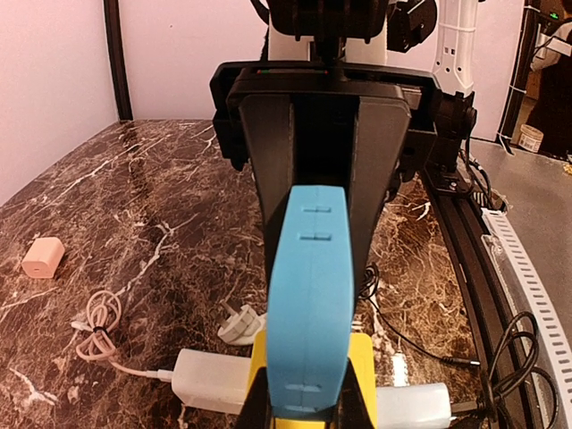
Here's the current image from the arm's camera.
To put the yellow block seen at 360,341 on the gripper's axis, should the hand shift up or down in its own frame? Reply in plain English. Move down.
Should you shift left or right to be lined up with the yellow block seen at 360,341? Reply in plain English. The yellow block seen at 360,341? right.
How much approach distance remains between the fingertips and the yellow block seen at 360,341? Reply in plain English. 0.039 m ahead.
